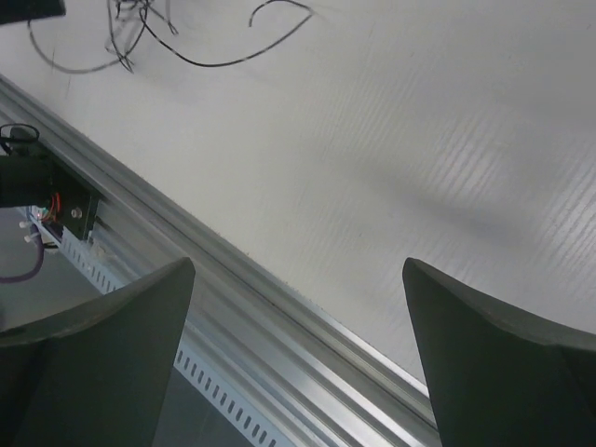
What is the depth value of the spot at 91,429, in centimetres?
7.9

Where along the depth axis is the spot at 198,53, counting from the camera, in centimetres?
32.8

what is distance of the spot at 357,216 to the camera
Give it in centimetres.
27.7

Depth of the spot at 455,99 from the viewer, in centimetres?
23.5

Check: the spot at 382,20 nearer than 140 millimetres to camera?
No

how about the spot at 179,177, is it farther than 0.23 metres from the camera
Yes

